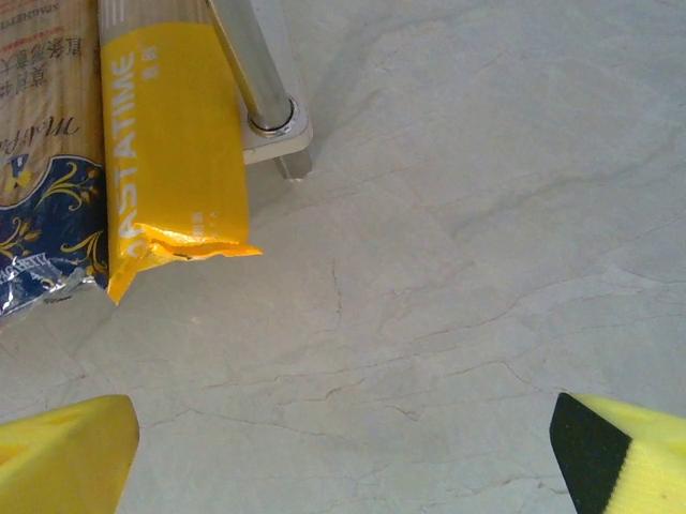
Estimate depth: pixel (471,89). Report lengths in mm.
about 313 millimetres
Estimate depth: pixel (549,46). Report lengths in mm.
about 315 millimetres
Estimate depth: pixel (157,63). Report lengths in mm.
about 232 millimetres
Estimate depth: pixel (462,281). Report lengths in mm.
about 275 millimetres
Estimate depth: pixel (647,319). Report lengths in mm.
about 255 millimetres
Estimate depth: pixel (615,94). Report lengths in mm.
about 298 millimetres
